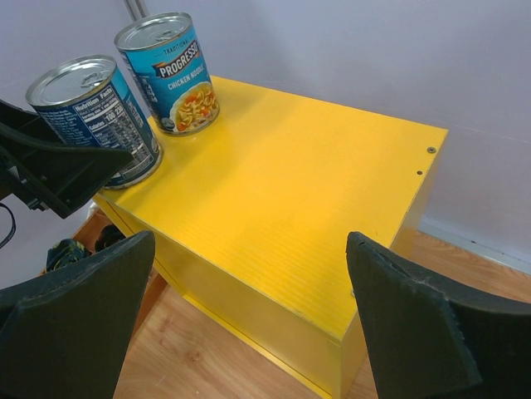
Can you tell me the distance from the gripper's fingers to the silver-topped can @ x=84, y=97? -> It measures 22.0 centimetres.
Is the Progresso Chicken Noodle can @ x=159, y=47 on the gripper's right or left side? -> Hmm, left.
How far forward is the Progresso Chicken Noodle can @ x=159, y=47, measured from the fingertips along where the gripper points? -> About 23.4 centimetres, forward only.
